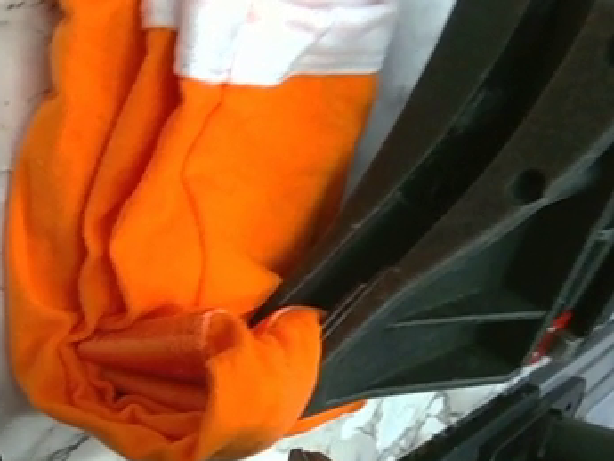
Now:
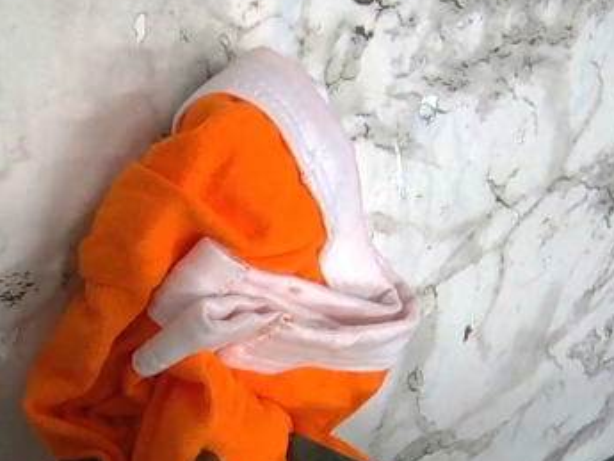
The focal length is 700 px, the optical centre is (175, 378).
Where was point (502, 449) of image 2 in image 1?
hidden
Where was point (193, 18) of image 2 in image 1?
out of view
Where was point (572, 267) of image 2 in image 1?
hidden
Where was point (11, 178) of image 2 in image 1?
out of view
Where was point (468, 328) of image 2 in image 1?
hidden
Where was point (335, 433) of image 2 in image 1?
hidden
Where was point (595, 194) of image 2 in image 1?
hidden
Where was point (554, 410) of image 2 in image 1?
hidden
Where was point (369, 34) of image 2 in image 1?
out of view
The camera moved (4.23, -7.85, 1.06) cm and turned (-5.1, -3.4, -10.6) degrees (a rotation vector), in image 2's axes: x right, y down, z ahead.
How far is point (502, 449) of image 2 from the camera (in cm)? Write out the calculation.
Same point in image 1: hidden, so can't triangulate
Depth ~ 35.5 cm
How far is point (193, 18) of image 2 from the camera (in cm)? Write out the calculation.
Same point in image 1: out of view, so can't triangulate
Depth ~ 13.1 cm
